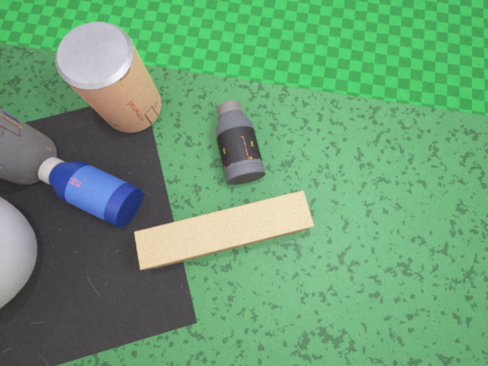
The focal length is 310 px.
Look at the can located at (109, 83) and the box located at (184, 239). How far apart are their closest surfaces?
130 millimetres.
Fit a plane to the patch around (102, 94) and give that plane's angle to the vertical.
0°.
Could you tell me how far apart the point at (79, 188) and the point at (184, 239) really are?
127 millimetres.
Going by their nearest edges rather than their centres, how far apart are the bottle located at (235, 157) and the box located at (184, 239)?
35 millimetres.
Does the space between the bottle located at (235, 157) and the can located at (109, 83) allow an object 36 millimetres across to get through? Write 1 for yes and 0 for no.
1
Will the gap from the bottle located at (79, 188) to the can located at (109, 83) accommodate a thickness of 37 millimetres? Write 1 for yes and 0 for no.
1
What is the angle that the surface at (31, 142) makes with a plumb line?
0°.
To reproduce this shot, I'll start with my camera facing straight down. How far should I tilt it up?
13°.
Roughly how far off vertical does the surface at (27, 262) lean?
16°.
